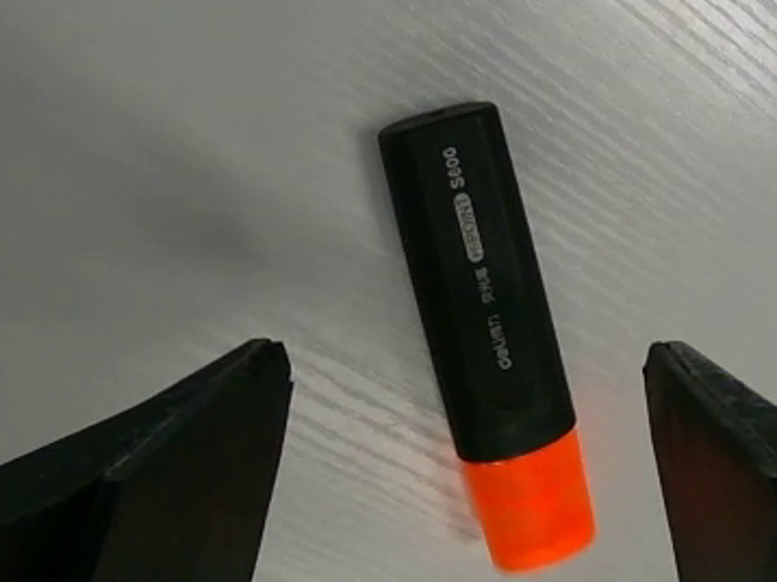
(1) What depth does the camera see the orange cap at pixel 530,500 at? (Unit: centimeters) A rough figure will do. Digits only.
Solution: 18
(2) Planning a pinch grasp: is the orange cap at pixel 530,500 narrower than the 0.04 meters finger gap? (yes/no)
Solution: Yes.
